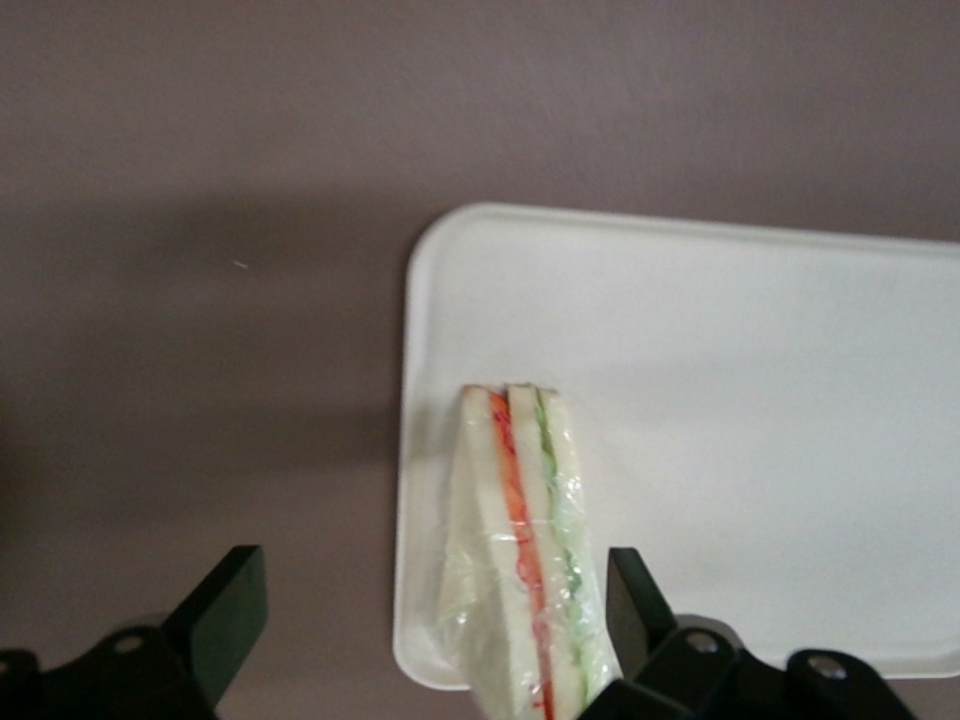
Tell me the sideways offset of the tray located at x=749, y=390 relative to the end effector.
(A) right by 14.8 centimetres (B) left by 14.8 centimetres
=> A
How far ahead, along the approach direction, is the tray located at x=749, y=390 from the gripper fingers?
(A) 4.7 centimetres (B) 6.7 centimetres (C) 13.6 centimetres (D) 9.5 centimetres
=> C
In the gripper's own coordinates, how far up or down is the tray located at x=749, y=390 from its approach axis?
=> up by 1.8 centimetres
